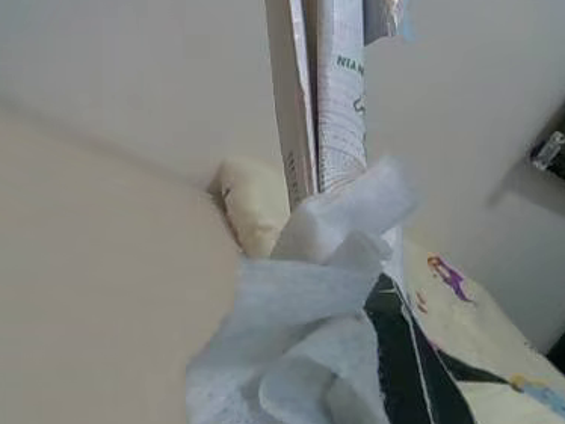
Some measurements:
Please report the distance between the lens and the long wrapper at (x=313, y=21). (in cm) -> 13.1
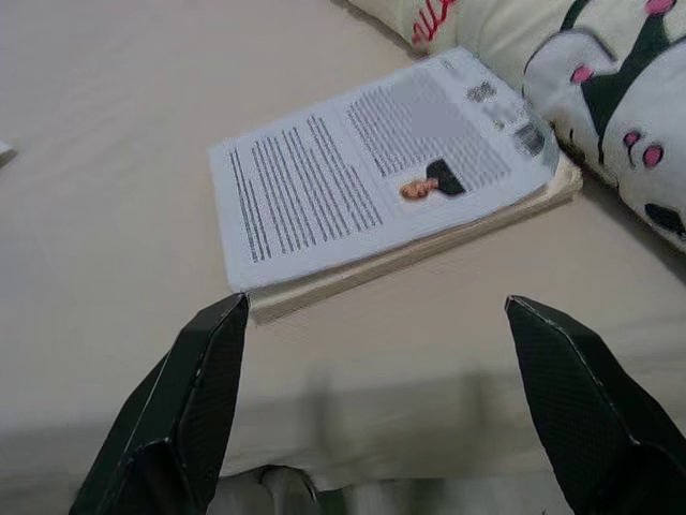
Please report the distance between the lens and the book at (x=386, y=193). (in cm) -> 26.1
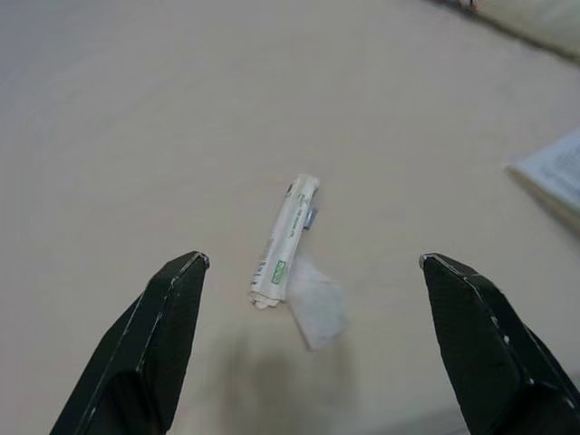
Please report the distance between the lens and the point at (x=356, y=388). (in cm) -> 31.2
